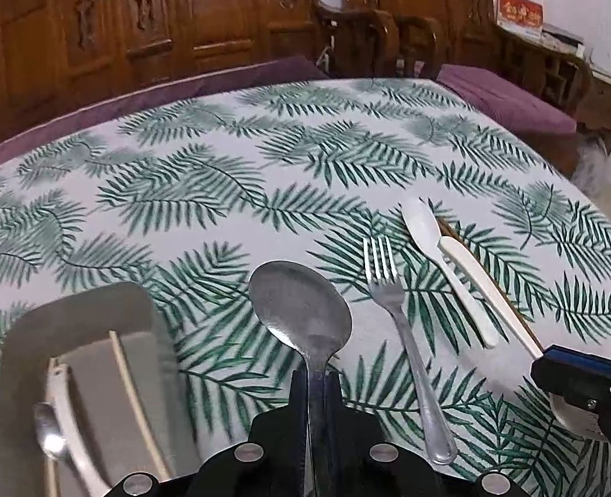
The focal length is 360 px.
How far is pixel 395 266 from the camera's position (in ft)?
0.965

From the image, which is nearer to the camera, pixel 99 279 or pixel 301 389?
pixel 301 389

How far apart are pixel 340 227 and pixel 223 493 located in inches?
11.16

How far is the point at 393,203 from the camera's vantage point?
359 millimetres

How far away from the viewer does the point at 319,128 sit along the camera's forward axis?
1.595ft

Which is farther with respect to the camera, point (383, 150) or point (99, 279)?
point (383, 150)

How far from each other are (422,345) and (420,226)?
0.380ft

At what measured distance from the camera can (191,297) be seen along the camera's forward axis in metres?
0.273

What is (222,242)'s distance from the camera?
31.7cm

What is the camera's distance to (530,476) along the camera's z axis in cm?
16.2

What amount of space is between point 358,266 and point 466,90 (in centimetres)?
90.5

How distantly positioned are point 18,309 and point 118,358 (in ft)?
0.485

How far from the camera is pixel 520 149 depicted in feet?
1.568

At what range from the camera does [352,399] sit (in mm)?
213

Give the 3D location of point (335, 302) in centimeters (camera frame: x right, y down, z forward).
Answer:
(1.3, 2.4, 15.6)

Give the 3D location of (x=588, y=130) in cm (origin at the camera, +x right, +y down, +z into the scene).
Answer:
(124.8, -58.3, 118.0)

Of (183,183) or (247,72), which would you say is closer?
(183,183)

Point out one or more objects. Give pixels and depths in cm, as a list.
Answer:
- grey tray [25,340]: 19.3 cm
- small metal spoon [51,439]: 16.1 cm
- large metal spoon [302,305]: 15.4 cm
- metal fork [405,340]: 24.0 cm
- leaf-print tablecloth [200,176]: 39.4 cm
